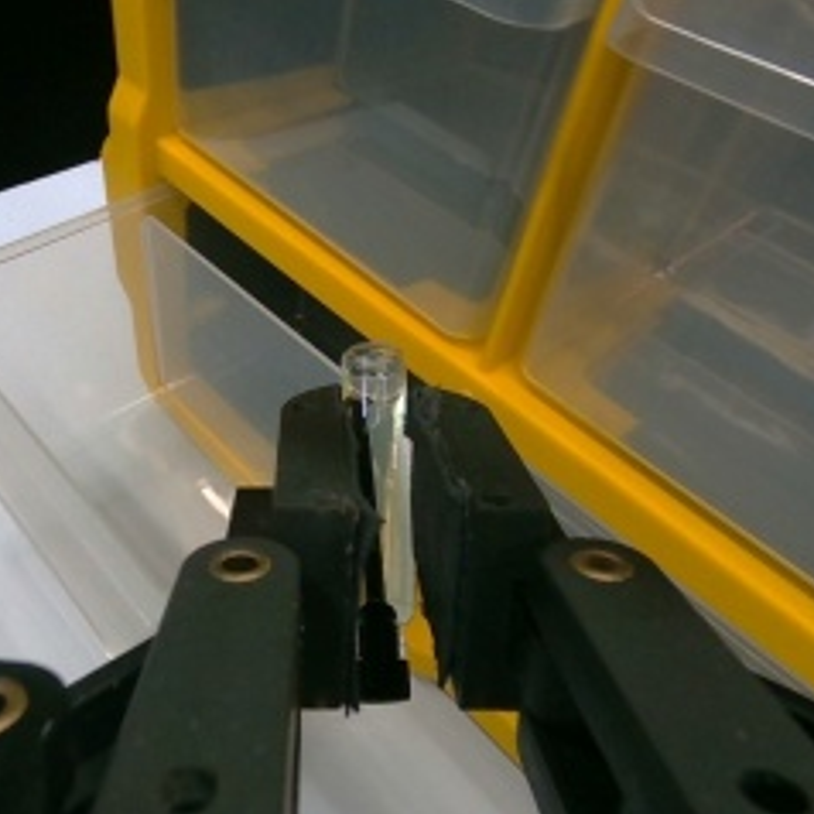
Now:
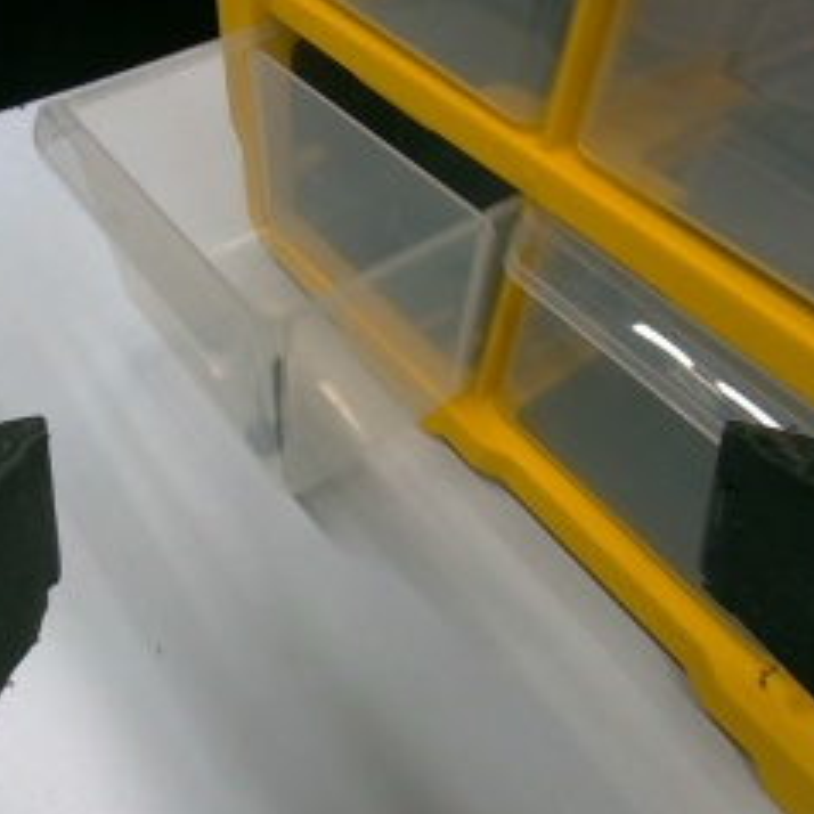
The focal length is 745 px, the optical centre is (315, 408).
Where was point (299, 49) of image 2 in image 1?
[192, 214]
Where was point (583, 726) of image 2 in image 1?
out of view
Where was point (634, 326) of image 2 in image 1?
hidden
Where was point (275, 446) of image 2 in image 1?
hidden
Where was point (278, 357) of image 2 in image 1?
hidden
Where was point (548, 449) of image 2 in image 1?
hidden
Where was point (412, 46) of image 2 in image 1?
[324, 234]
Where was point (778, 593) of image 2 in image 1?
on the gripper
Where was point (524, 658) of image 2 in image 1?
out of view
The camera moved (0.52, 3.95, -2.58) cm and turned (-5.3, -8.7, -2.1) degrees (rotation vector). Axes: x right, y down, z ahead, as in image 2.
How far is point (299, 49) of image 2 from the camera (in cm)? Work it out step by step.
In image 1: (192, 214)
Lens distortion: small
Corrected for the turn = (192, 214) rotated by (5.3, 8.7, 2.1) degrees = (313, 139)
Parallax in y = 139 − 49 = 90 px
Pixels from centre = 139 − 408 = -269 px
Depth = (focal length × move down − pixels from centre × move ahead) ÷ parallax = (745 × 3.95 − (-269) × (-2.58)) ÷ 90 = (2942.75 − 694.02) ÷ 90 = 2248.73 ÷ 90 = 25.0 cm
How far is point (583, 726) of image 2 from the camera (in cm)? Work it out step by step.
In image 1: out of view, so can't triangulate
Estimated depth ≈ 20.8 cm
